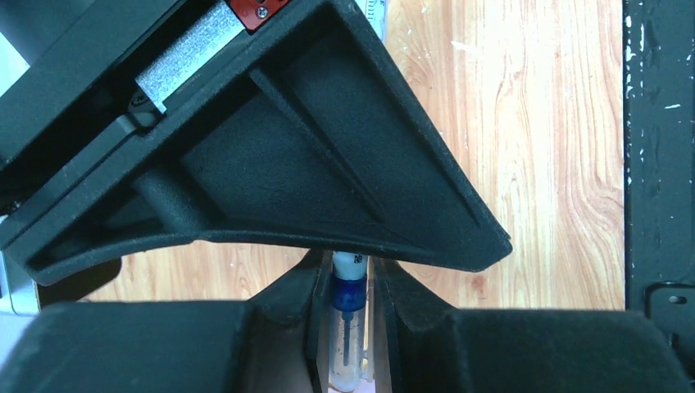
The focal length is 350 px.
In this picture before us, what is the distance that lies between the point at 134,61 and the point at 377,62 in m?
0.051

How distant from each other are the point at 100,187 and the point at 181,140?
21 millimetres

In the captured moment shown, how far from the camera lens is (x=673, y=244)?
10.69 inches

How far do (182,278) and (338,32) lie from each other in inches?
18.04

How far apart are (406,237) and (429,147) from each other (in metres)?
0.025

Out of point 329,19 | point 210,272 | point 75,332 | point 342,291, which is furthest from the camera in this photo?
point 210,272

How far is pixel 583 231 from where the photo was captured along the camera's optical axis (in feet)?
0.959

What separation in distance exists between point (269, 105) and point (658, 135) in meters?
0.310

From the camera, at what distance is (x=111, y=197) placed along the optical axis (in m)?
0.086

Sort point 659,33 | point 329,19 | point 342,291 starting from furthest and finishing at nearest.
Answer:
1. point 659,33
2. point 342,291
3. point 329,19

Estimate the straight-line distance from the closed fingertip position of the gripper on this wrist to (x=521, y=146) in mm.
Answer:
217

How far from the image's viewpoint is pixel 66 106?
71 millimetres

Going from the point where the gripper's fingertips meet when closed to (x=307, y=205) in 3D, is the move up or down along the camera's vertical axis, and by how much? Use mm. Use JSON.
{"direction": "up", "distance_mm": 17}

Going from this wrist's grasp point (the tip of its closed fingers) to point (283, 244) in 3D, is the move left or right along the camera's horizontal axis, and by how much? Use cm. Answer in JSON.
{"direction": "left", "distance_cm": 1.8}

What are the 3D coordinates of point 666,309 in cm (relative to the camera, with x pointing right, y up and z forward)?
(24.7, -8.7, 27.6)

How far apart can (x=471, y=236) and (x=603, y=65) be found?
26.5 cm

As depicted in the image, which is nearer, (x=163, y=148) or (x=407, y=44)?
(x=163, y=148)

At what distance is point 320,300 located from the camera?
83 mm

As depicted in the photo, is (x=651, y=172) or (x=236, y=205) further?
(x=651, y=172)

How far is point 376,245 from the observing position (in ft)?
0.309

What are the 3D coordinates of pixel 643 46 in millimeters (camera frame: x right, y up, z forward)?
(217, 115, 261)

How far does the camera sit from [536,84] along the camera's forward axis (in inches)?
11.37

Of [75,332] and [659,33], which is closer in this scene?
[75,332]

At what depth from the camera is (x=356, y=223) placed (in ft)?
0.313

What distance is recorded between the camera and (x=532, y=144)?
0.296 meters

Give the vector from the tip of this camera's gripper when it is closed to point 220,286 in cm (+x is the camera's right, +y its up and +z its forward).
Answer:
(-16.5, -8.8, 28.7)

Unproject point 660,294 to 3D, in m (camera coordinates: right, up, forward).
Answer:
(0.243, -0.075, 0.277)
